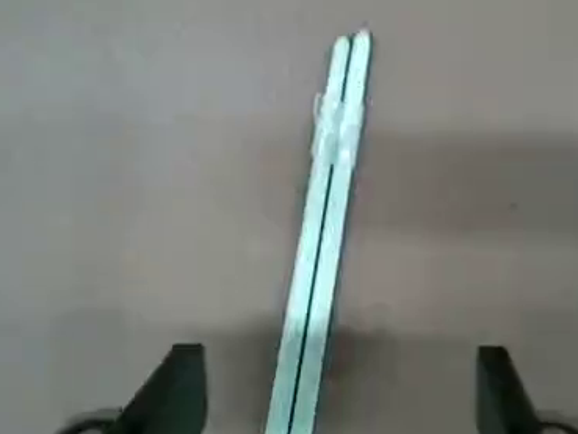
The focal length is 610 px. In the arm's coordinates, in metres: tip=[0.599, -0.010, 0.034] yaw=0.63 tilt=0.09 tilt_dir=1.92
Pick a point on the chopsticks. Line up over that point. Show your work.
Chopsticks: at (323, 238)
Going straight down, the gripper lands at: (348, 326)
Gap right in the picture ≈ -0.007 m
Gap up in the picture ≈ 0.028 m
Picture right, in the arm's axes = (cos(yaw), sin(yaw)) = (cos(0.63), sin(0.63)) = (0.808, 0.589)
Picture up, in the arm's axes = (-sin(yaw), cos(yaw)) = (-0.589, 0.808)
Move = gap right × picture right + gap up × picture up = -0.007 × (0.808, 0.589) + 0.028 × (-0.589, 0.808) = (-0.022, 0.019) m
Goal = tip + move = (0.599, -0.010) + (-0.022, 0.019) = (0.577, 0.009) m
Length of the move = √((-0.022)² + 0.019²) = 0.029 m
Lined up to begin with (within 0.02 m)? 0.029 ≥ 0.02, so no
